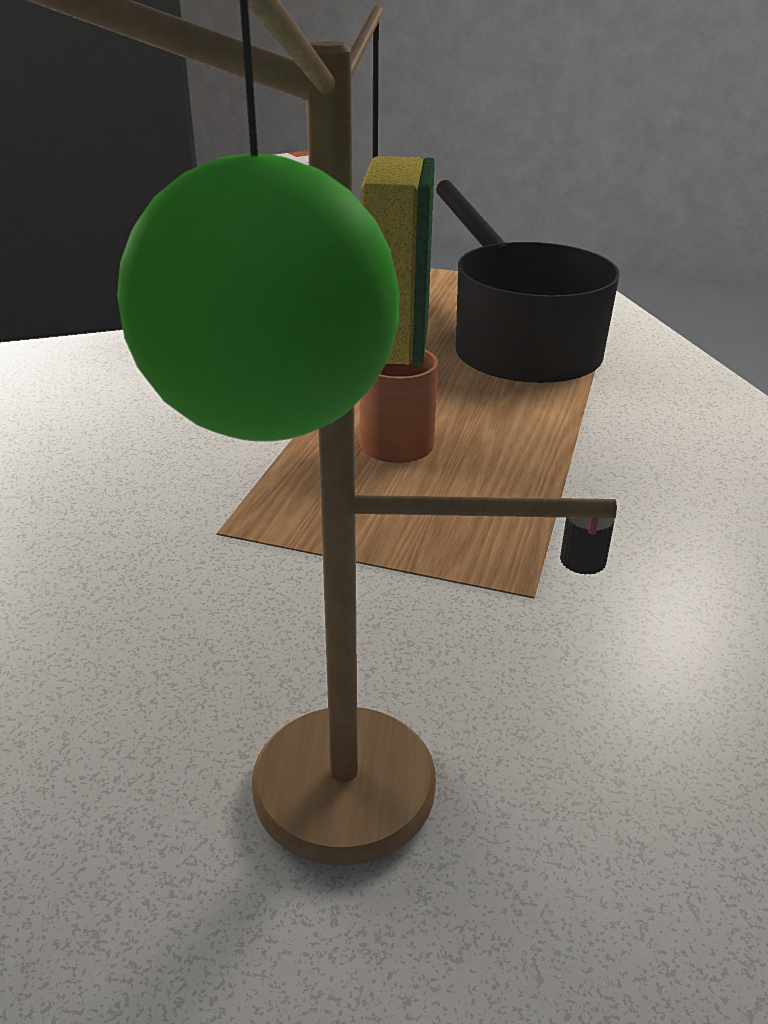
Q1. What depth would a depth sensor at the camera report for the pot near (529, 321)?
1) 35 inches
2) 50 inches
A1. 1)

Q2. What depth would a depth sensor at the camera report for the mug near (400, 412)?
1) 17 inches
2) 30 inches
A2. 2)

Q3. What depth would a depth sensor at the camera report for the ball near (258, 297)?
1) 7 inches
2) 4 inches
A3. 1)

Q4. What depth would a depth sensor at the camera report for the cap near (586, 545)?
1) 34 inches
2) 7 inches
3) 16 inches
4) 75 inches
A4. 3)

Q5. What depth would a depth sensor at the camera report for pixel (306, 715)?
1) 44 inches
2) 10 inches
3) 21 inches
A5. 3)

